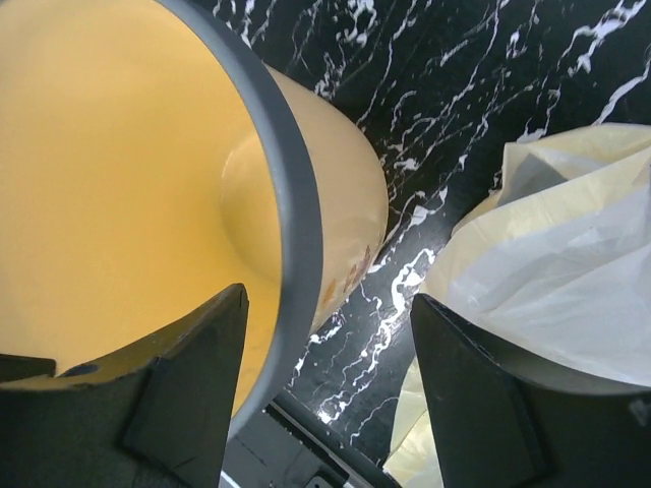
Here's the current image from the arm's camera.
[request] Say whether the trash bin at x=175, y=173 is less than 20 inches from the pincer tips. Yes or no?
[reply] Yes.
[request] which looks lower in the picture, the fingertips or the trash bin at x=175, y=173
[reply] The fingertips.
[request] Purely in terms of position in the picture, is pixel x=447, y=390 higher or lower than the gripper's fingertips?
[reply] Lower.
